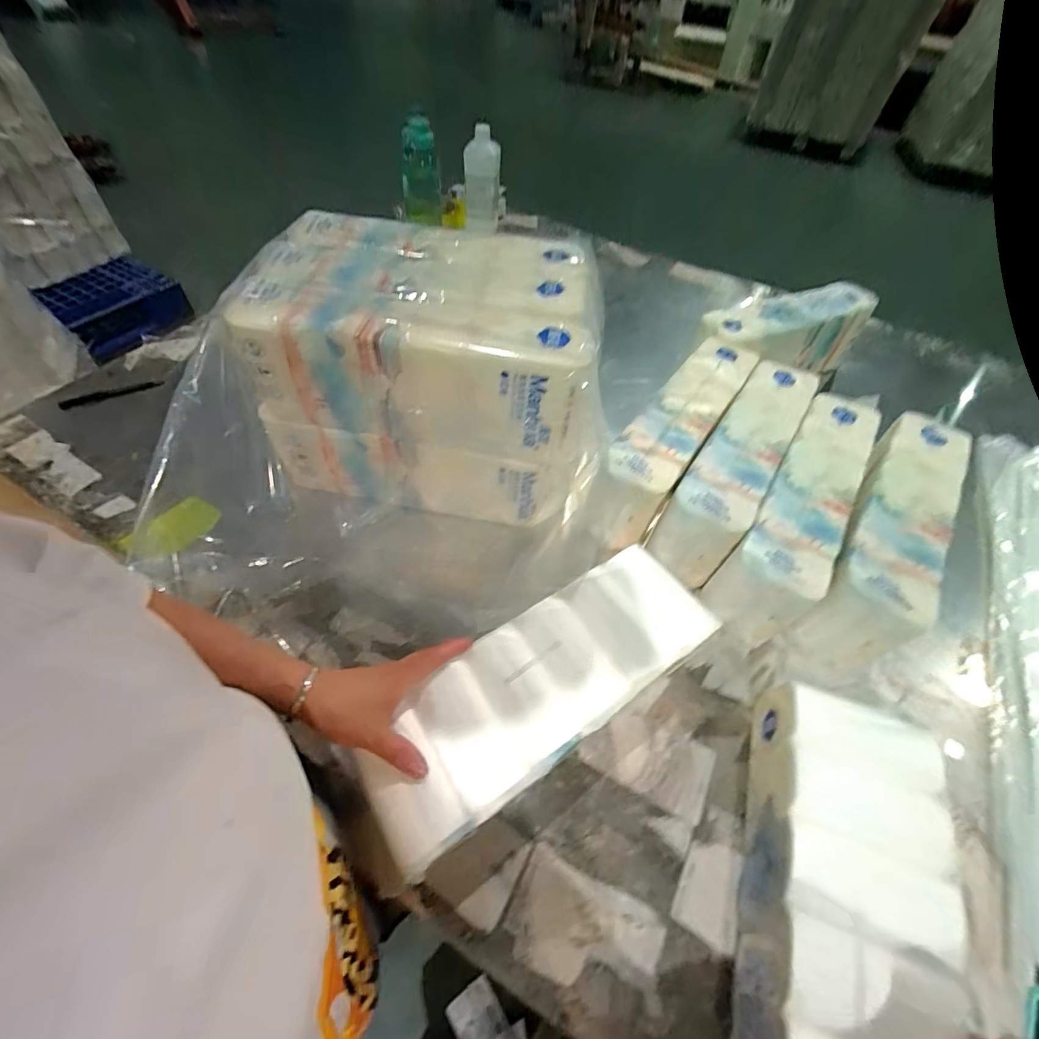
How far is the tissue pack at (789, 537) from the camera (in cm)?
63.6
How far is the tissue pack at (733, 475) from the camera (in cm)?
67.1
